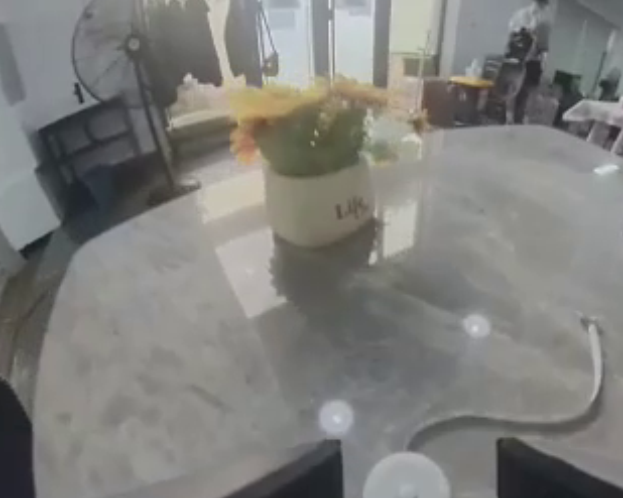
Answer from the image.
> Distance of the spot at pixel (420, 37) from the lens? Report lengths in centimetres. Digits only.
356.6
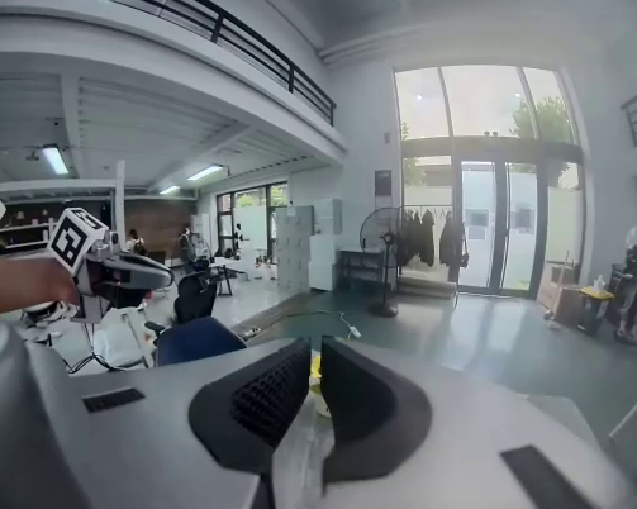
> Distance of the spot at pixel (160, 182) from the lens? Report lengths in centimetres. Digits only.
371.2
